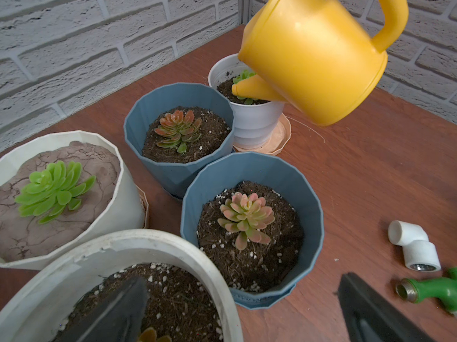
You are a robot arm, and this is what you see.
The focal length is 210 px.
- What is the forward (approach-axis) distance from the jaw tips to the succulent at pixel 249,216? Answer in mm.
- It's 114 mm.
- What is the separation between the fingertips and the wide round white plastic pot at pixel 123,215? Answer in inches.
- 7.1 in from the fingertips.
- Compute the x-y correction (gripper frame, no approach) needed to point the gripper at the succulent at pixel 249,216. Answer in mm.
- The sideways and vertical offset from the gripper's axis to the succulent at pixel 249,216 is 6 mm right and 61 mm down.
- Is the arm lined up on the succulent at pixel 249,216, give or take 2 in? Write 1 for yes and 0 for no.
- 0
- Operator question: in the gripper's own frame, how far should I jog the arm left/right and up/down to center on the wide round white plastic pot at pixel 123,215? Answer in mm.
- It's 129 mm left and 57 mm down in the gripper's frame.
